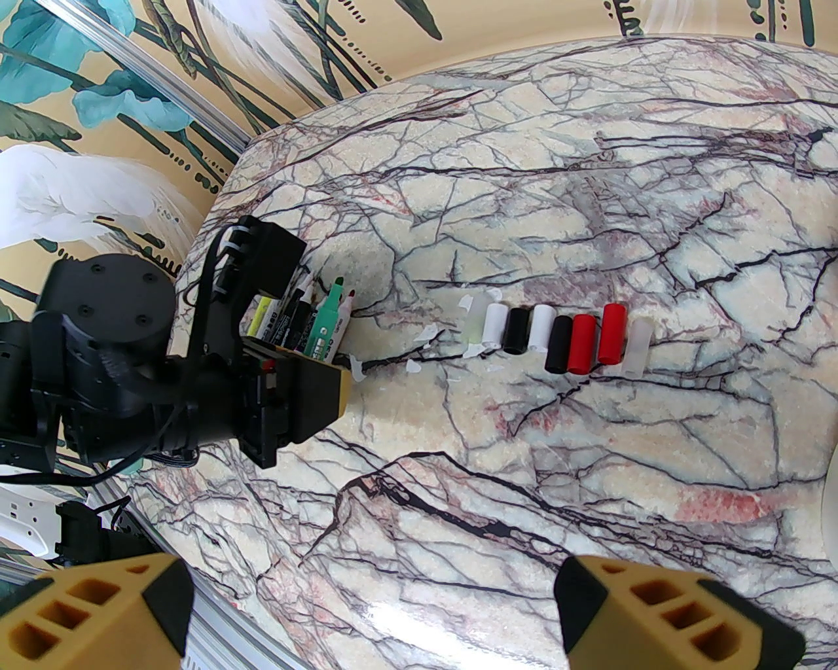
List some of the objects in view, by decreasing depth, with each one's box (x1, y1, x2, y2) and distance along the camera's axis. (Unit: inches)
- white marker: [323, 290, 355, 363]; 15.9 in
- white cylinder: [482, 303, 509, 350]; 12.3 in
- black cylinder: [502, 308, 530, 355]; 11.7 in
- white cylinder: [528, 304, 556, 353]; 11.4 in
- black cylinder: [545, 315, 573, 374]; 10.7 in
- red cylinder: [567, 314, 596, 375]; 10.4 in
- red cylinder: [598, 303, 627, 365]; 10.0 in
- white cylinder: [621, 317, 655, 379]; 9.5 in

